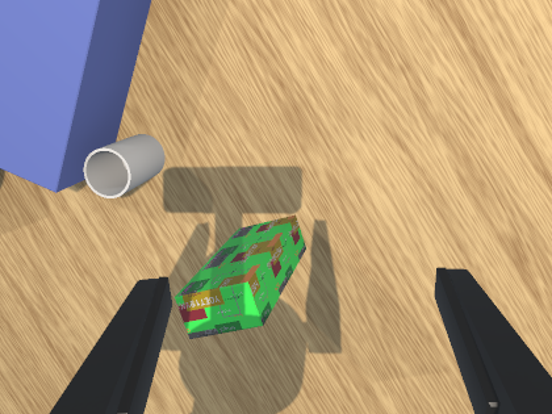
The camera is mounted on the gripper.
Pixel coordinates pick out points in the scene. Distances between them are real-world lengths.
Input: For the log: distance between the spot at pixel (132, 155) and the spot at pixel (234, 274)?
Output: 12 cm
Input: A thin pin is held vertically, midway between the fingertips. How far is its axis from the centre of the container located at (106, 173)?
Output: 19 cm
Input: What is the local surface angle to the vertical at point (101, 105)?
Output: 0°
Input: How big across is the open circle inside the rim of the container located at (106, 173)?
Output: 3 cm
